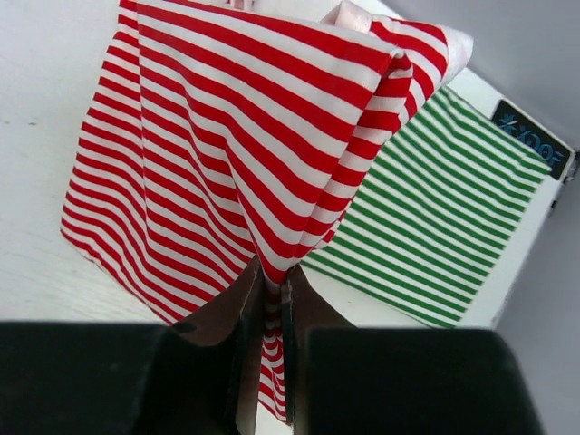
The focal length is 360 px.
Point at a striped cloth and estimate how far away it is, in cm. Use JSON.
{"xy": [444, 197], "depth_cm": 32.7}
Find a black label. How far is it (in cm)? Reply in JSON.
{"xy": [508, 118], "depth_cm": 34.0}
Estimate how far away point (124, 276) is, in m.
0.237
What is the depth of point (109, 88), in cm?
20.7
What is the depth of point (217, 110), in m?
0.143
